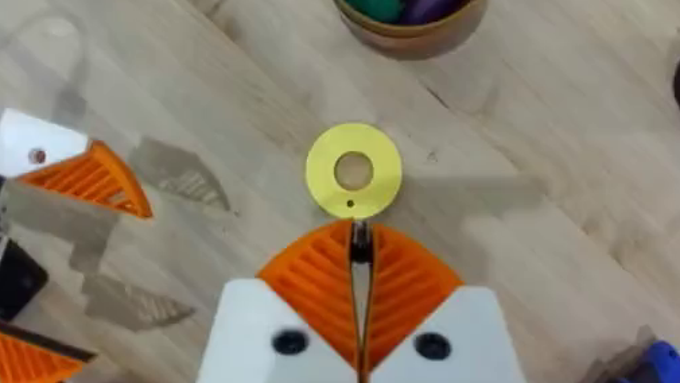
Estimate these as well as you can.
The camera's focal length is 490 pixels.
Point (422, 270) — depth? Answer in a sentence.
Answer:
Point (422, 270) lies at roughly 0.165 m from the camera.
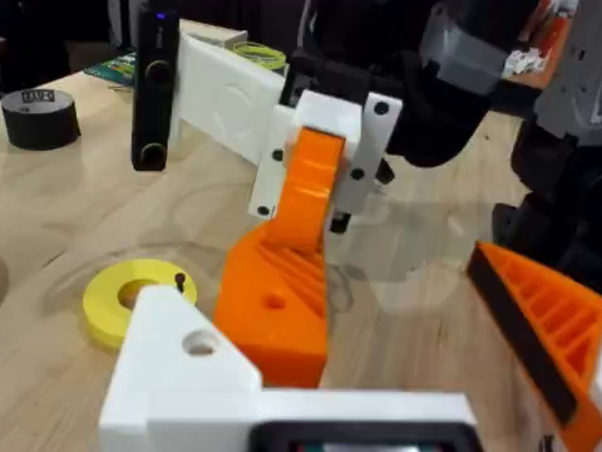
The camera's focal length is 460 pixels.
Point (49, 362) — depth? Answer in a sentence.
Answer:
Point (49, 362) lies at roughly 0.311 m from the camera.
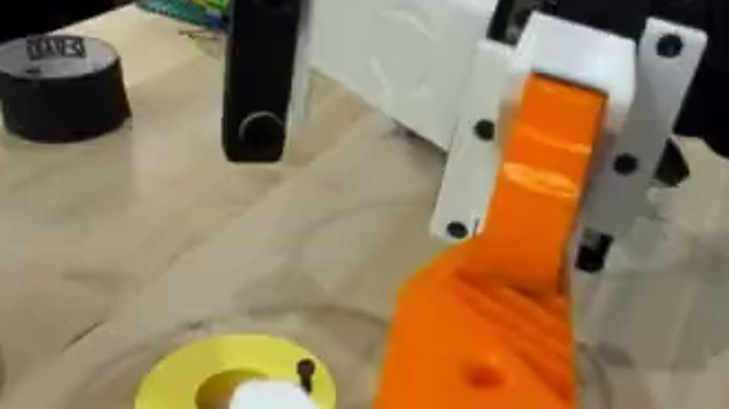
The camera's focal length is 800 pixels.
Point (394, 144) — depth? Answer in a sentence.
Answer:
Point (394, 144) lies at roughly 0.636 m from the camera.
